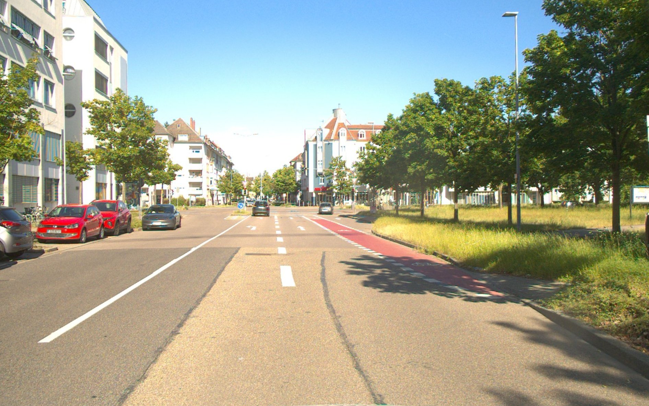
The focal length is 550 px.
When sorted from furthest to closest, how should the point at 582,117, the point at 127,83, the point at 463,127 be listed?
the point at 127,83 → the point at 463,127 → the point at 582,117

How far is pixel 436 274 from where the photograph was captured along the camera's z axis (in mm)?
12114

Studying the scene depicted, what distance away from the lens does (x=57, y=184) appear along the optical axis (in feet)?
151

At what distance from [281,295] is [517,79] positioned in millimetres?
18650

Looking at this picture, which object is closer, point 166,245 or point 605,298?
point 605,298

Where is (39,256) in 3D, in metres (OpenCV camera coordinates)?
(-8.07, 1.46, 15.80)

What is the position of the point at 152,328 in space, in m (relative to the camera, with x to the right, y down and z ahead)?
(-2.12, 1.48, 6.86)

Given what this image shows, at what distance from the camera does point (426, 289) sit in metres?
10.1

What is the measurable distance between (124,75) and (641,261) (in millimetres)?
64908

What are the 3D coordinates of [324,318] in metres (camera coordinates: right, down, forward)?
(0.00, 1.47, 7.43)

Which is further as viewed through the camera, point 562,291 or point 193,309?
point 562,291

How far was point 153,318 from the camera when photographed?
7.40 m

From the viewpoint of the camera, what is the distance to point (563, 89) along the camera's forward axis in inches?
766

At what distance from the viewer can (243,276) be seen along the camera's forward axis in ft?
37.7

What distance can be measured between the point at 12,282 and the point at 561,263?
10.8m

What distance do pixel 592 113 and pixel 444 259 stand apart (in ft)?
29.1

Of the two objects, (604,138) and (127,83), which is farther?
(127,83)

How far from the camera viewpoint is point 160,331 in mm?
6662

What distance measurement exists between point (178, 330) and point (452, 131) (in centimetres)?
3286

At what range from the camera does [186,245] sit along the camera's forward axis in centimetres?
1950

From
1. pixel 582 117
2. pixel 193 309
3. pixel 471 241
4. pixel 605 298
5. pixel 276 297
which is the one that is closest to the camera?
pixel 605 298

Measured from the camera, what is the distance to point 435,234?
18567 millimetres

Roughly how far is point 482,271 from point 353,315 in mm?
6226
